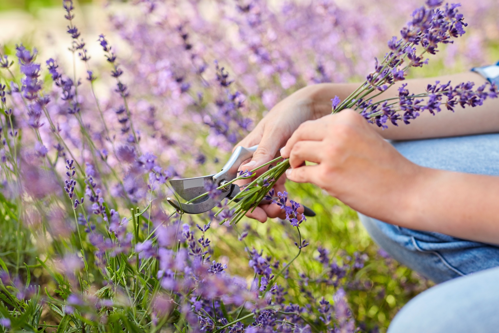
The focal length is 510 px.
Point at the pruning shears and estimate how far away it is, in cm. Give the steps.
Location: (217, 180)
Endpoints: (166, 199), (309, 208)
Span in pixels = √((309 − 166)² + (208 − 199)²) = 143 px
True span ≈ 18.5 cm
Distance = focal length × true span / span in pixels = 510 × 18.5 / 143 = 66.0 cm
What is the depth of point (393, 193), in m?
0.564
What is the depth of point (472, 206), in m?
0.562
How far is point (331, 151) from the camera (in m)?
0.544
